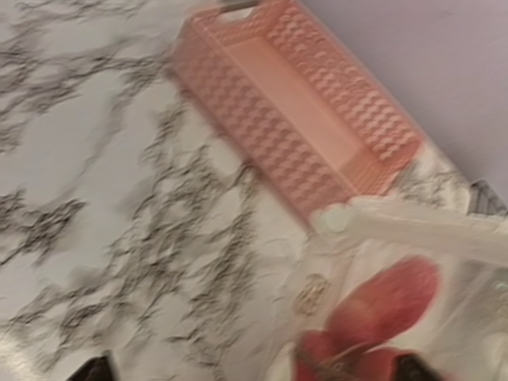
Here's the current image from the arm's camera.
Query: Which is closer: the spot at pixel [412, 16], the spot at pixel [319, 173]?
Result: spot at pixel [319, 173]
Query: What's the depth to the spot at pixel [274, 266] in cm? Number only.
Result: 42.2
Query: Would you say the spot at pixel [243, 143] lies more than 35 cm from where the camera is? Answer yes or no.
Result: Yes
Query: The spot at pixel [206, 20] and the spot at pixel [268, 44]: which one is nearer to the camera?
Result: spot at pixel [206, 20]
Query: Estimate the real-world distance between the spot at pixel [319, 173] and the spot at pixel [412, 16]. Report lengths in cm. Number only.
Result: 43.5
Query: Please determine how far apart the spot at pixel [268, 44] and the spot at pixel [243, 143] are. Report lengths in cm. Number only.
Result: 22.2
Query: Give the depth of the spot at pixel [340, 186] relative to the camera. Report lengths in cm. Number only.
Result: 41.2
